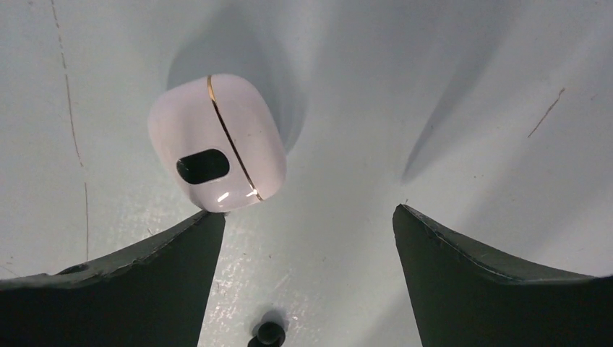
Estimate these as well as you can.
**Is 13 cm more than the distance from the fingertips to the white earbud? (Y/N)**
Y

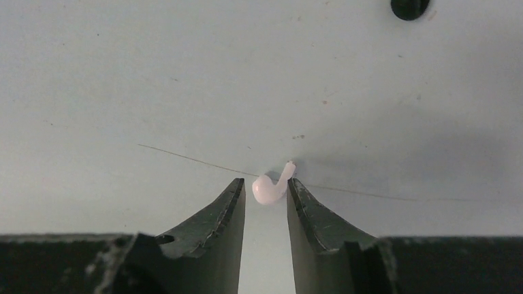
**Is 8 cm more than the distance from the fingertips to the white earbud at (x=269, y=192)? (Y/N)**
Y

